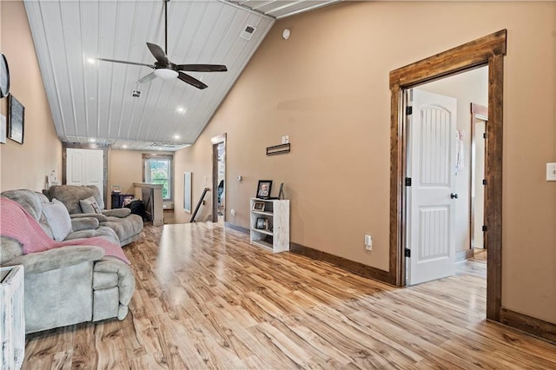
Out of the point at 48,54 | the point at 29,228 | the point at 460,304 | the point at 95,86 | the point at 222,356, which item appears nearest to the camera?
the point at 222,356

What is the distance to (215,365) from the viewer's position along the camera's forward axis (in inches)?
66.5

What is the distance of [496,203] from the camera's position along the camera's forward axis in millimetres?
2205

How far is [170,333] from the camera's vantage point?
2.03 m

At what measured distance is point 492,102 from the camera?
2.24 m

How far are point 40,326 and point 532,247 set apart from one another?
3.45 metres

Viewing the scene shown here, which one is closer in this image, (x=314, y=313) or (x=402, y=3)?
(x=314, y=313)

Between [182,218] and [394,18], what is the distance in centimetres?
882

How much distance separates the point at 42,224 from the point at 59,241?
31 cm

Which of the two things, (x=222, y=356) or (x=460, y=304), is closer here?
(x=222, y=356)

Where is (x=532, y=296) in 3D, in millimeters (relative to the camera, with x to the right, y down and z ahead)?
(1790, 784, 2020)

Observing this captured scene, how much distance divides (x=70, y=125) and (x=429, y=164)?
7219 millimetres

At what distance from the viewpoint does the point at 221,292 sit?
2.79 m

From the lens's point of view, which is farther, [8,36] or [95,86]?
[95,86]

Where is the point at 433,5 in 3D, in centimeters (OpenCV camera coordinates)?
(144, -166, 266)

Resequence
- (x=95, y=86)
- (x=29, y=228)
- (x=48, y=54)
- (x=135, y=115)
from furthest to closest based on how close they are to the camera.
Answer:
1. (x=135, y=115)
2. (x=95, y=86)
3. (x=48, y=54)
4. (x=29, y=228)

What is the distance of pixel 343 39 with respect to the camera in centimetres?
359

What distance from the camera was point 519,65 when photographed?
209 cm

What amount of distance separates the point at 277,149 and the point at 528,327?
3.70 metres

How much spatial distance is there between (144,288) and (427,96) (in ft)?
11.7

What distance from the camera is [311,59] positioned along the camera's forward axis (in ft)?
13.5

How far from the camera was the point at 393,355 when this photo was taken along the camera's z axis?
5.86 feet

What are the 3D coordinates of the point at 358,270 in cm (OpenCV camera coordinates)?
(94, 100, 335)
